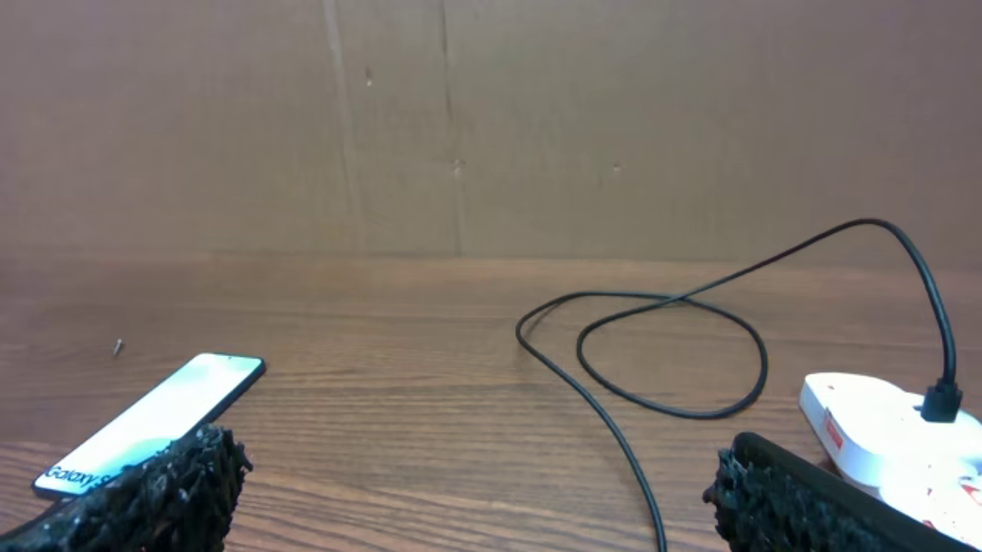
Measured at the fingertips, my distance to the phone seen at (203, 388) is sixteen inches.
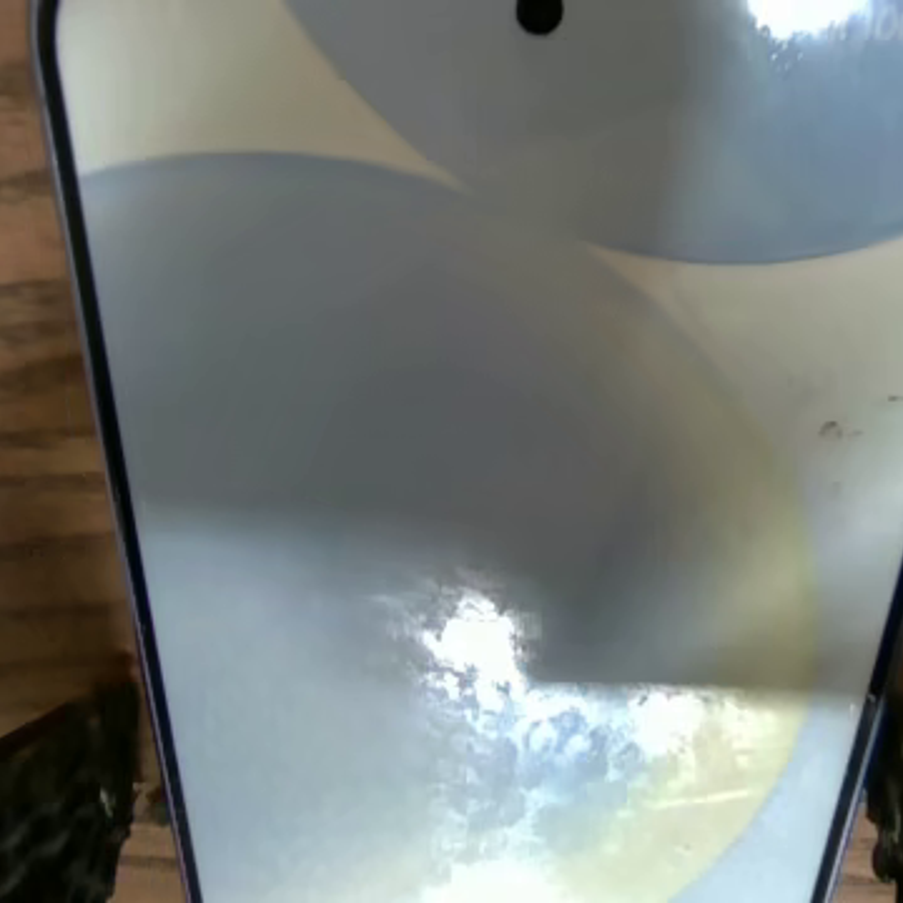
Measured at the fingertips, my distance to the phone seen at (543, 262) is two inches.
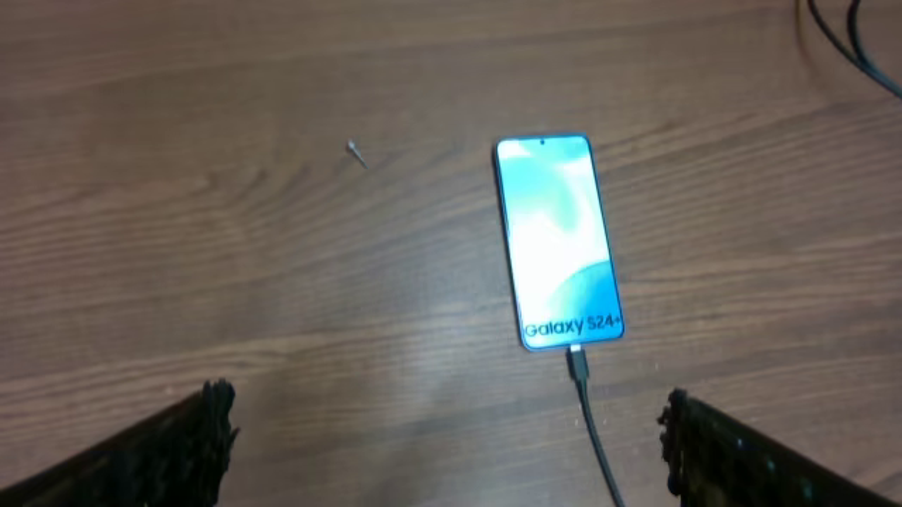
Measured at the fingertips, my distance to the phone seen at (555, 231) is ten inches.
